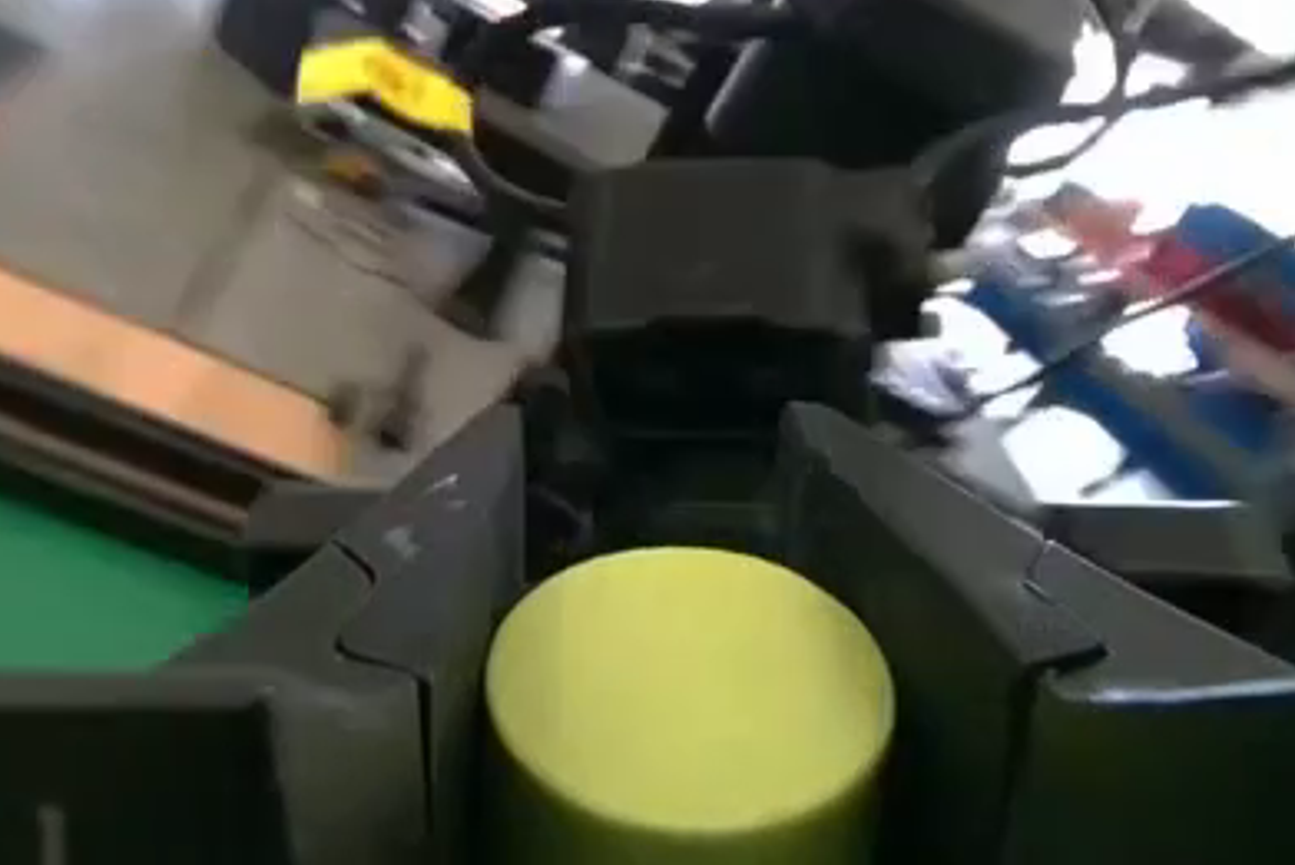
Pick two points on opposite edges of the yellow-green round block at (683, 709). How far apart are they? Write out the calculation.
True size ≈ 2.8 cm
Opposite edges: (488, 709), (892, 709)
Size in the image = 892 - 488 = 404 px
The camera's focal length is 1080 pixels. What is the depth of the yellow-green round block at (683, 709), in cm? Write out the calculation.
Depth = focal length × true size / size in the image = 1080 × 2.8 / 404 = 7.5 cm
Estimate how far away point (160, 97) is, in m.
3.536
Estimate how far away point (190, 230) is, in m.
2.798
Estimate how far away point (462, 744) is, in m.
0.073
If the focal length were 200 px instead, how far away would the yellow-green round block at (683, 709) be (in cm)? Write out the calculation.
Depth = focal length × true size / size in the image = 200 × 2.8 / 404 = 1.4 cm
